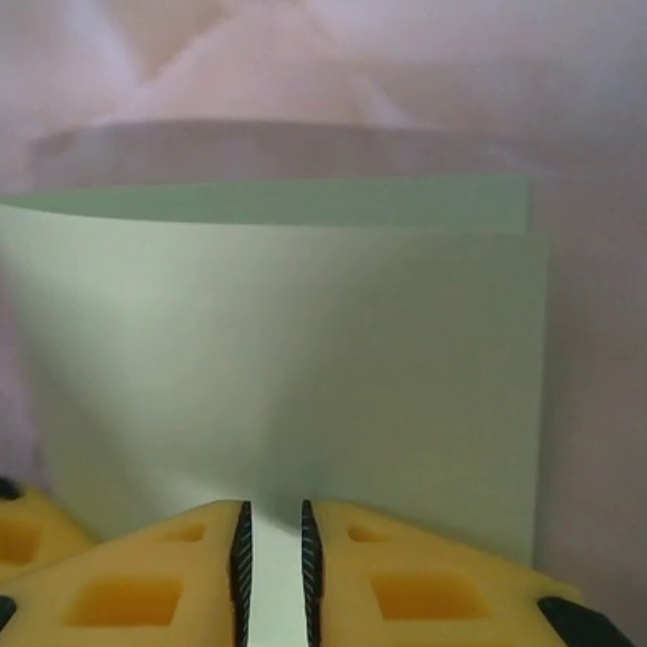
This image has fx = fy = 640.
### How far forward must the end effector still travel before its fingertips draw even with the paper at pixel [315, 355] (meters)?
Approximately 0.01m

